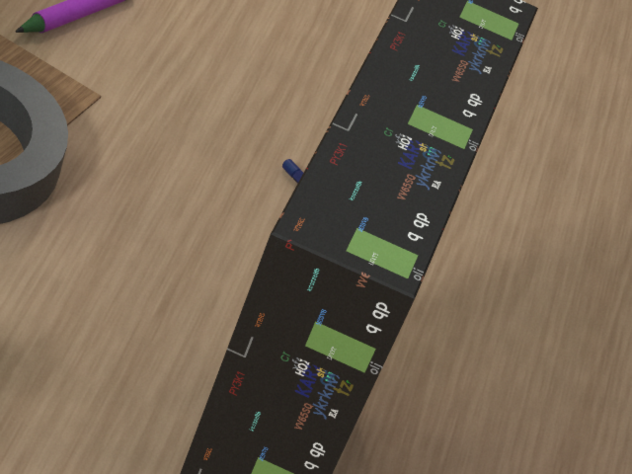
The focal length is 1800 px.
Point column 12, row 168 has a depth from the camera of 96.3 centimeters.
Point column 50, row 144 has a depth from the camera of 98.4 centimeters.
Point column 354, row 124 has a depth from the camera of 67.5 centimeters.
Point column 479, row 286 has a depth from the camera of 104.0 centimeters.
